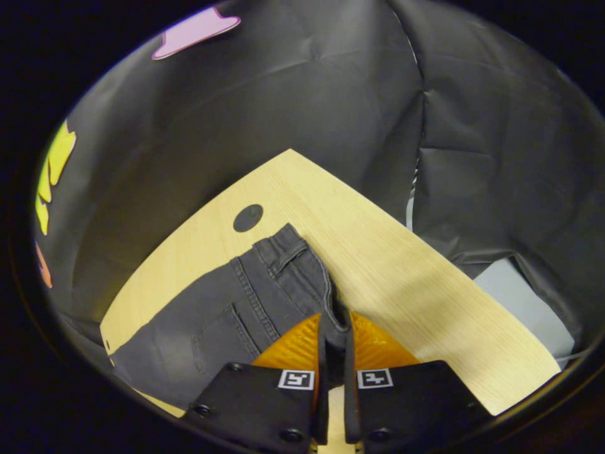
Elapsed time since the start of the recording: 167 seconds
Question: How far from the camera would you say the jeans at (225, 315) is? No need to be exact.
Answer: 18 centimeters

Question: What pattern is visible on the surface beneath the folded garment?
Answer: Pale wood grain

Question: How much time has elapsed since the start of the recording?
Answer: The elapsed time since the start of the recording is 167 seconds.

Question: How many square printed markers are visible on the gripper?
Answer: There are two square printed markers visible on the gripper.

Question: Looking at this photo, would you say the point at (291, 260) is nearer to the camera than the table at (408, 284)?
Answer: nope

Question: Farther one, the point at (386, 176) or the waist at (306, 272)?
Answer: the point at (386, 176)

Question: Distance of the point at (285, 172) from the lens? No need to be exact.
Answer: 32 centimeters

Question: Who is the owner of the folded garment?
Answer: The photo does not show who owns the garment, so this cannot be determined.

